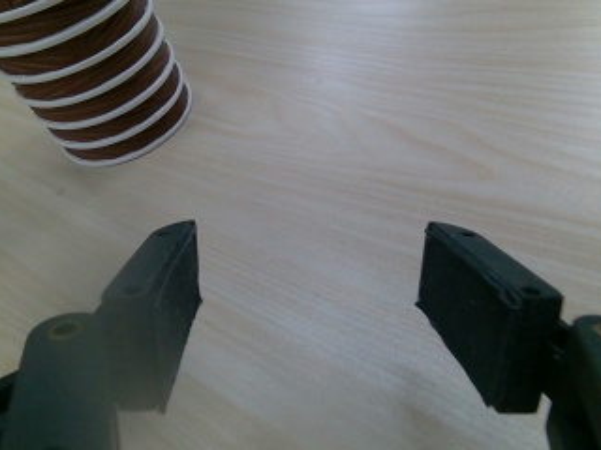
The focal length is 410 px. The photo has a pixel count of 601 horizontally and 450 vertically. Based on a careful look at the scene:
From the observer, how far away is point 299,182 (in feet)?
0.648

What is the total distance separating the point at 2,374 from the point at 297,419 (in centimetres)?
12.6

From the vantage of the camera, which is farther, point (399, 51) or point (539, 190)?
point (399, 51)

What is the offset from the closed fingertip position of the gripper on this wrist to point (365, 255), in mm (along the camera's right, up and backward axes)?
(25, -6, -56)

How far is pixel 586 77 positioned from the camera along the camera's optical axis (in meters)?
0.207

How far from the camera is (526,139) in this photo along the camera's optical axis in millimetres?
190

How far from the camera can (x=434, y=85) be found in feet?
0.732

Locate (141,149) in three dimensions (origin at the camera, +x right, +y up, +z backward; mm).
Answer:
(-90, 43, -226)

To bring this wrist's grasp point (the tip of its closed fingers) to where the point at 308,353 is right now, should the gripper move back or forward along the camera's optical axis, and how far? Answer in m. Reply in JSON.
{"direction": "forward", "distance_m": 0.035}

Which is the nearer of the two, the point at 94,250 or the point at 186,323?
the point at 186,323

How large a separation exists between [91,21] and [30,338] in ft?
0.537

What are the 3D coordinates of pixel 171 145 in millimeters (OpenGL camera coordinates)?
(-74, 46, -231)

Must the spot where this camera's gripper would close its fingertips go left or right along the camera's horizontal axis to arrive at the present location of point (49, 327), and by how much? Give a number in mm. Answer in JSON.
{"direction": "left", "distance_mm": 42}

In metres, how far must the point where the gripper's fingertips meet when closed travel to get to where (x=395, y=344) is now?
0.058

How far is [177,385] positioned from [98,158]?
5.59 inches

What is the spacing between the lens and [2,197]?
0.228 metres

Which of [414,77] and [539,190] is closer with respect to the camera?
[539,190]

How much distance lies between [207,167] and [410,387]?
0.468 ft

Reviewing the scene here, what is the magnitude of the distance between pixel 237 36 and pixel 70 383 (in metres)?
0.286

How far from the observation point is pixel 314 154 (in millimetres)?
207

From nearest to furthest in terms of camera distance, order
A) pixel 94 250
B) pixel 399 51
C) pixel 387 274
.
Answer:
pixel 387 274, pixel 94 250, pixel 399 51

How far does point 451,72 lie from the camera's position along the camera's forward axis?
22.7 cm

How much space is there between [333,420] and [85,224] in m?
0.155

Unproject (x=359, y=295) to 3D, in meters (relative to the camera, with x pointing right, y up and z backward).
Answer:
(0.022, -0.027, -0.158)

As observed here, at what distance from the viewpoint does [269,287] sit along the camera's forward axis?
16.6 centimetres

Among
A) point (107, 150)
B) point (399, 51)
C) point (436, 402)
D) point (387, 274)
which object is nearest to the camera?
point (436, 402)

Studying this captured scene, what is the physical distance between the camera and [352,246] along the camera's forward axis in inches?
6.76
